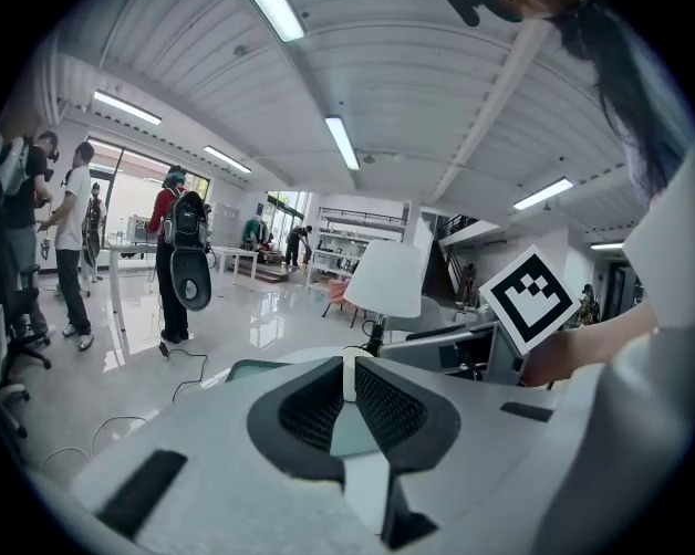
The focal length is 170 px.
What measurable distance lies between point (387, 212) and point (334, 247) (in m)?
2.375

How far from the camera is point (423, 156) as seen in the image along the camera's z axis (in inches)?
89.60

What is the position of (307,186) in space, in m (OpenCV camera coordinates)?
(-1.107, -2.506, 4.183)

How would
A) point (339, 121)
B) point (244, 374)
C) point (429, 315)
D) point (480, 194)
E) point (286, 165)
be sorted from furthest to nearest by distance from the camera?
point (286, 165) → point (480, 194) → point (339, 121) → point (429, 315) → point (244, 374)

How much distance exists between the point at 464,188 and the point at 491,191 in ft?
1.884

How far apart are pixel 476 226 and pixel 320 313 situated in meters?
5.410

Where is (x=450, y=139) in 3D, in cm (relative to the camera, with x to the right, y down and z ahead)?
(143.4, -191.1, 169.7)

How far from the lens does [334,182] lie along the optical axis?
3972 millimetres

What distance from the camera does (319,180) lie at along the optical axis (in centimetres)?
400.1

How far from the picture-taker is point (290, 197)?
5.137 m

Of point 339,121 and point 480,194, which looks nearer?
point 339,121

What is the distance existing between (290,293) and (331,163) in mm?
2873

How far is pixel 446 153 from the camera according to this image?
200.6cm

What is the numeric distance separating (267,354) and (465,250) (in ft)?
25.543

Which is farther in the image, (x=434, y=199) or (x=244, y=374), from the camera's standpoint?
(x=434, y=199)

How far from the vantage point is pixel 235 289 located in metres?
2.913

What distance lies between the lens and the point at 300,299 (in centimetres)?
319.9

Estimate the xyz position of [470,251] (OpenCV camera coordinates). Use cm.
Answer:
(502.0, -105.4, 587.3)

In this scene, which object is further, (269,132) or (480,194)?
(480,194)

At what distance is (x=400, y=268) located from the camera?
1.272 feet

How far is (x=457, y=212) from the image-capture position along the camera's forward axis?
11.359ft

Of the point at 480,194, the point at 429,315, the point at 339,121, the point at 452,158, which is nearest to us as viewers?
the point at 429,315

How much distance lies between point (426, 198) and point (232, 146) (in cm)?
425.0
